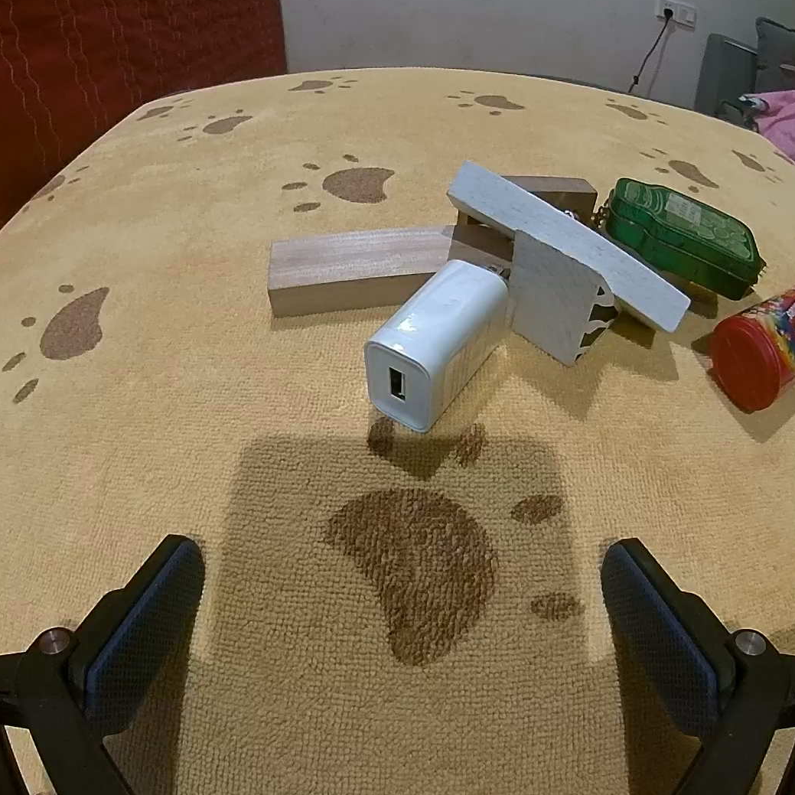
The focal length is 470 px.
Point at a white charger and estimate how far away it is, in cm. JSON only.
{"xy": [423, 356], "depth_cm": 11.5}
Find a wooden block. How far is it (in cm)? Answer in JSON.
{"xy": [478, 193], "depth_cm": 14.4}
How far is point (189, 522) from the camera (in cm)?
11.6
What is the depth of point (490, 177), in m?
0.142
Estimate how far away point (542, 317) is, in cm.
14.6
